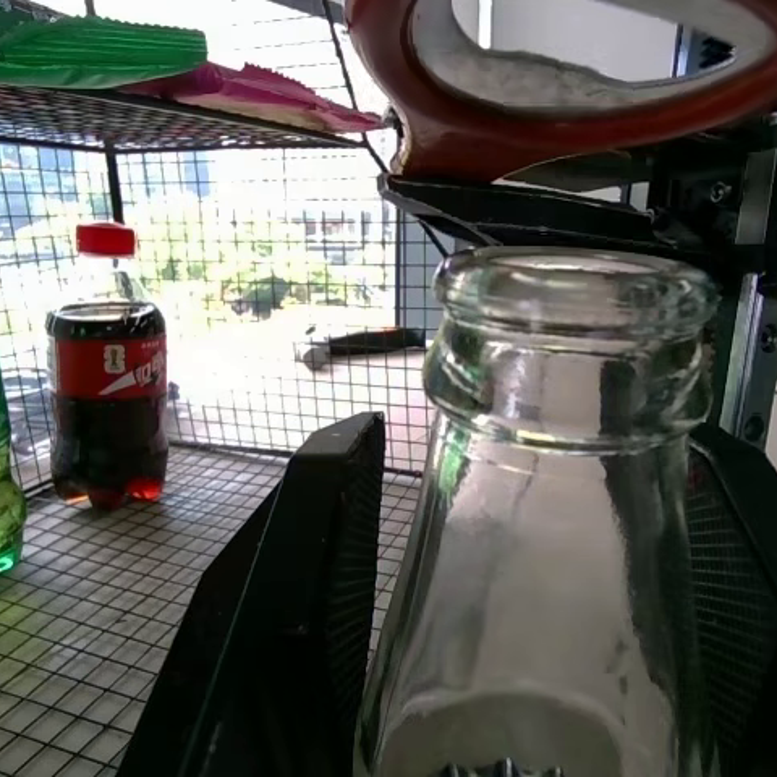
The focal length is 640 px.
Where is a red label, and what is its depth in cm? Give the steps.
Position in the image: (86, 368)
Edge pixels: (106, 340), (108, 398)
Apparent size = sqrt((108 - 106)**2 + (398 - 340)**2) = 58 px
Physical size ~ 3.1 cm
Distance from the camera = focal length * physical size / apparent size = 640 * 3.1 / 58 = 34.2 cm
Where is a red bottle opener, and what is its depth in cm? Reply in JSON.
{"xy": [489, 114], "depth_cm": 8.0}
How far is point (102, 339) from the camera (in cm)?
33.3
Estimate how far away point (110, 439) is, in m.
0.351
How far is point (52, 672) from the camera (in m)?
0.241
